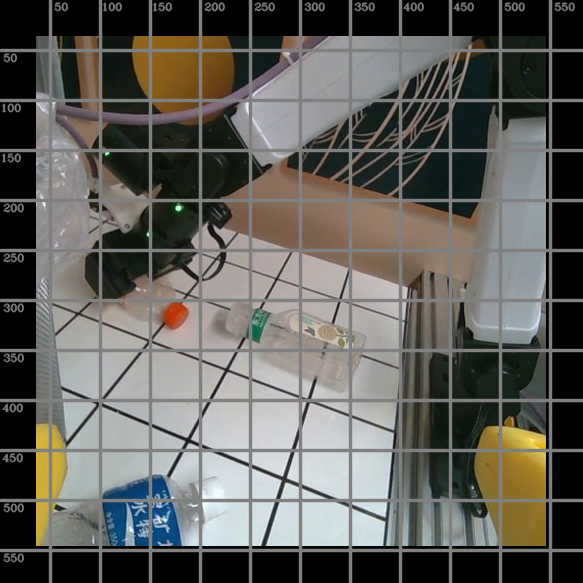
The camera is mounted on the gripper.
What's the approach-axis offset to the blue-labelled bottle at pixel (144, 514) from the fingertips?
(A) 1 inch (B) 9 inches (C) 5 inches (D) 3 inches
(C)
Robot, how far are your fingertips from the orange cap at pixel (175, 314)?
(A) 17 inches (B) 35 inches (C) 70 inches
(A)
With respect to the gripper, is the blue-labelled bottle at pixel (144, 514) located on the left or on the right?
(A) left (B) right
(A)
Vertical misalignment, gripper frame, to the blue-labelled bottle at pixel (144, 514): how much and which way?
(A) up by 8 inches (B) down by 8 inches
(B)
